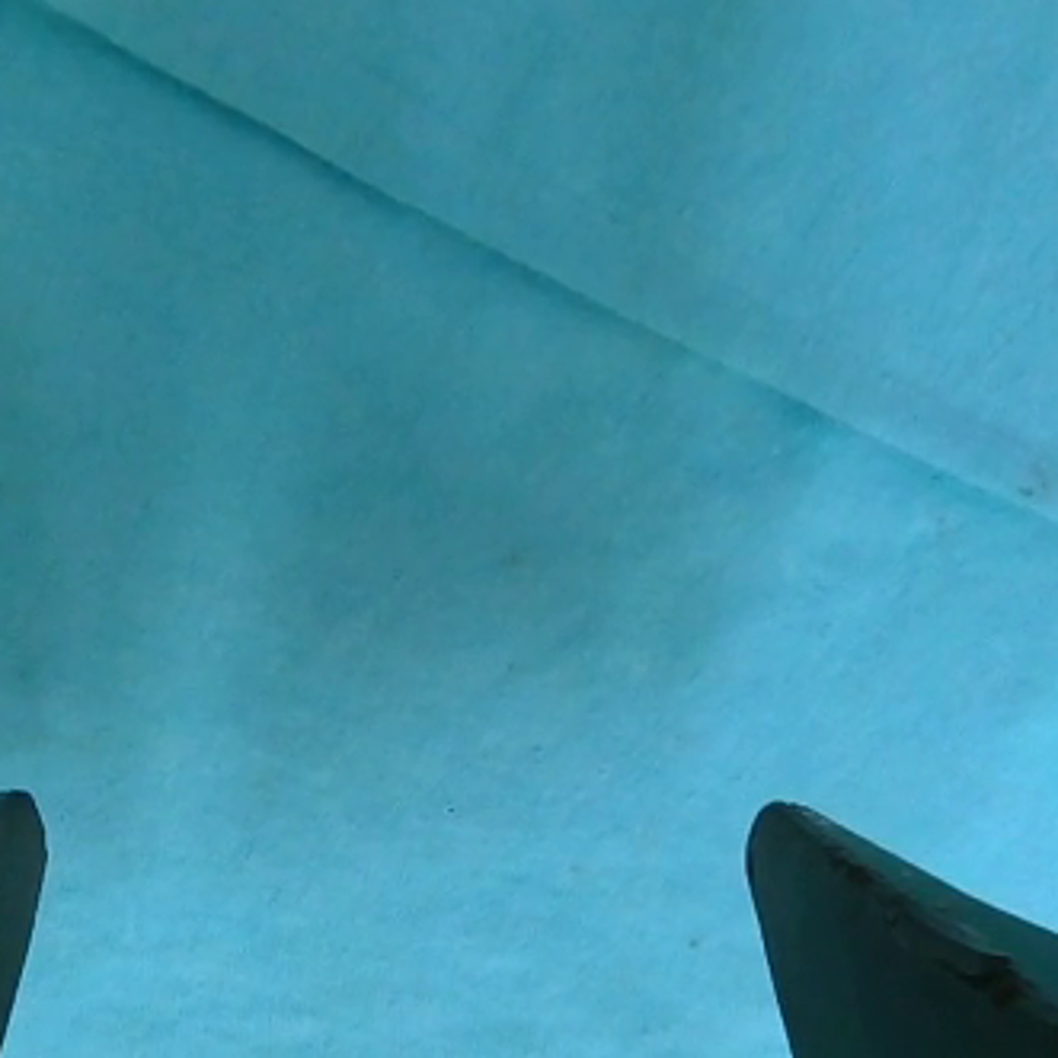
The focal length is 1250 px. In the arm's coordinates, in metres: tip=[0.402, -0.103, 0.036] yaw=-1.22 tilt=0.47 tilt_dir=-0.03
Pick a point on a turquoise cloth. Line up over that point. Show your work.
Turquoise cloth: pixel (273, 458)
Where the gripper would land: (365, 740)
Error right in the picture ≈ -0.011 m
Error up in the picture ≈ 0.040 m
Picture right, in the arm's axes = (cos(yaw), sin(yaw)) = (cos(-1.22), sin(-1.22)) = (0.344, -0.939)
Picture up, in the arm's axes = (-sin(yaw), cos(yaw)) = (0.939, 0.344)
Move = error right · picture right + error up · picture up = -0.011 · (0.344, -0.939) + 0.040 · (0.939, 0.344) = (0.034, 0.024) m
New position = tip + move = (0.402, -0.103) + (0.034, 0.024) = (0.436, -0.079) m
Distance to move = √(0.034² + 0.024²) = 0.042 m
Lined up before the move (within 0.02 m)? 0.042 ≥ 0.02, so no
